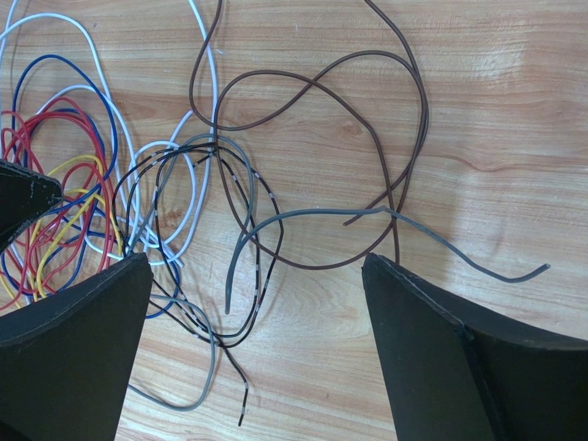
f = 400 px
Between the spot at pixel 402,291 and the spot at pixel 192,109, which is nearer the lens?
spot at pixel 402,291
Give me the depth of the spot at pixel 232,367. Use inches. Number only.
8.5
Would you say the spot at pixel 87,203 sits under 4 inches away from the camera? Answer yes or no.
no
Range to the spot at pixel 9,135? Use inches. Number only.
9.5
